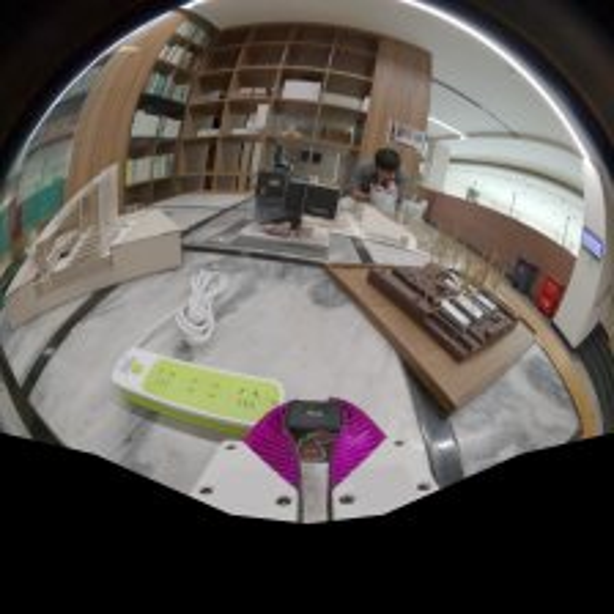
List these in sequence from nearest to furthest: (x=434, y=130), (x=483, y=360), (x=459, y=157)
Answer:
1. (x=483, y=360)
2. (x=434, y=130)
3. (x=459, y=157)

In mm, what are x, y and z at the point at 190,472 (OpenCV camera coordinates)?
(-108, 153, 159)

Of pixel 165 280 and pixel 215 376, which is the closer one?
pixel 215 376

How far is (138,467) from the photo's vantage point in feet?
0.46

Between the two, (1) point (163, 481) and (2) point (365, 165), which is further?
(2) point (365, 165)

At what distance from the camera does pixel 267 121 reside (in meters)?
2.09

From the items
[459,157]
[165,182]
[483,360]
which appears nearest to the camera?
[483,360]

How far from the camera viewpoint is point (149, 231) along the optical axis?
42.8 cm

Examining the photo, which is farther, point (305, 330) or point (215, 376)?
point (305, 330)

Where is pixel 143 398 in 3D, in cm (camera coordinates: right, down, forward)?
(-17.0, 9.6, 19.2)

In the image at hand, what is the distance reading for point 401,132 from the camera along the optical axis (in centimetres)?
207.6

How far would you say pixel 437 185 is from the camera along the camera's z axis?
566.4 cm

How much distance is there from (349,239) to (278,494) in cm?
89.3

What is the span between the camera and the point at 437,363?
34.0 centimetres

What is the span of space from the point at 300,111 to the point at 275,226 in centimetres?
265.2

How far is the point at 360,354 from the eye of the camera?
34.5cm

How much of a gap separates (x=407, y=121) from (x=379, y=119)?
35.1 cm

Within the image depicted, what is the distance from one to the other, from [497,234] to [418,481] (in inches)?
234.67

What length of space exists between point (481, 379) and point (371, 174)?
1.94 m

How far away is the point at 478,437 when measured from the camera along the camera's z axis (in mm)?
220

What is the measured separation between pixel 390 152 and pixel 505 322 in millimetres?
1643

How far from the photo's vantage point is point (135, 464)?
14.1 centimetres

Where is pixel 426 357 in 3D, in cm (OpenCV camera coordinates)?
(19.3, 8.3, 35.0)
